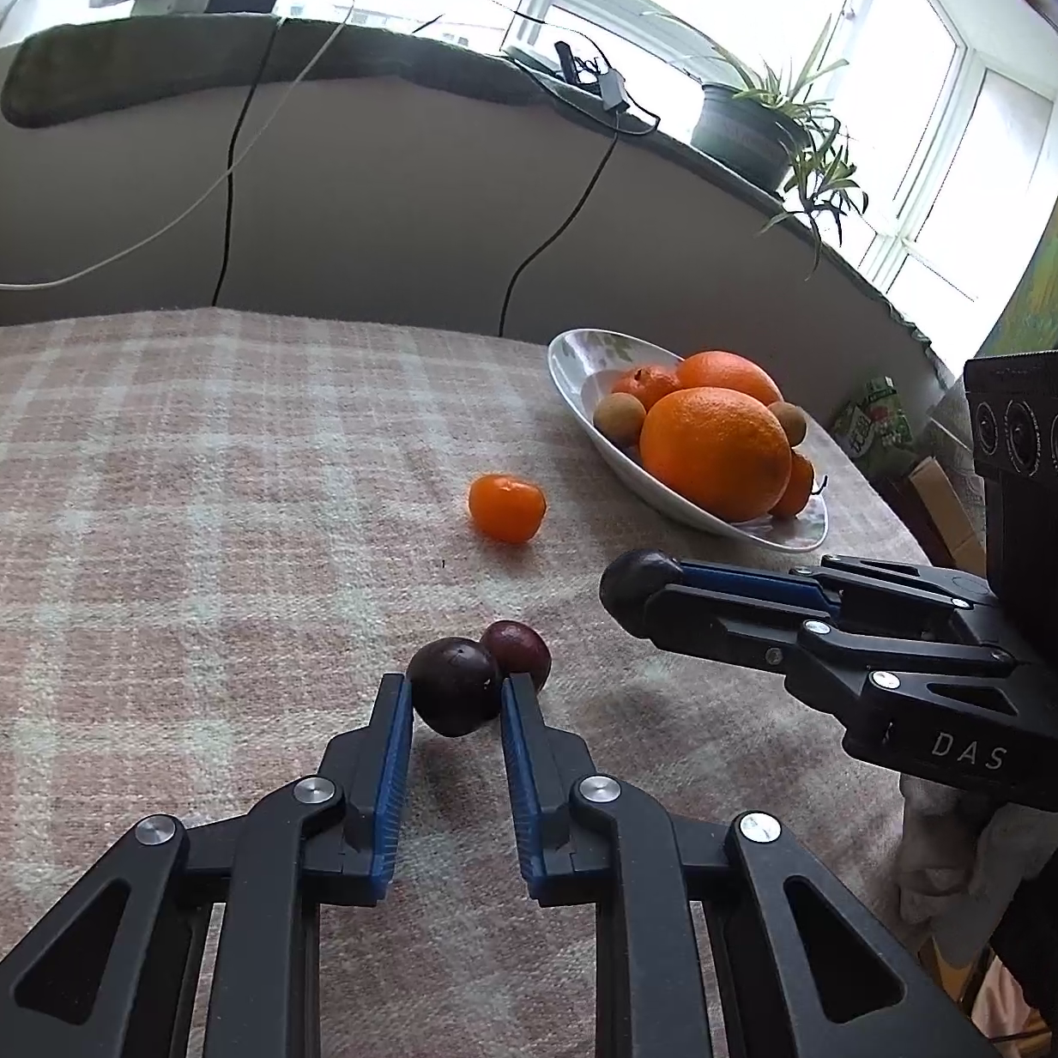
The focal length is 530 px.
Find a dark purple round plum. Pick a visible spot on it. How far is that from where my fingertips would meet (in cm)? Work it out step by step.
Where the fingertips would meet: pixel (455, 692), depth ≈ 13.1 cm
Dark purple round plum: pixel (455, 679), depth ≈ 11.7 cm
Forward = object depth − fingertip depth = 11.7 − 13.1 = -1.4 cm
Right of the fingertips ≈ 0.0 cm
Down from the fingertips ≈ -0.7 cm
Straight-line distance = √(forward² + right² + down²) = √((-1.4)² + 0.0² + (-0.7)²) = 1.6 cm
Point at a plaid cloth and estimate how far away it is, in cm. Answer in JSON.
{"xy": [97, 574], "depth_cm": 13.5}
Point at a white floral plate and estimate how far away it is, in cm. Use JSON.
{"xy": [588, 361], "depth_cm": 27.8}
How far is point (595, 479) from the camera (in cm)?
24.3
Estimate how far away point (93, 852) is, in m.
0.086
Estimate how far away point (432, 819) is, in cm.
12.0
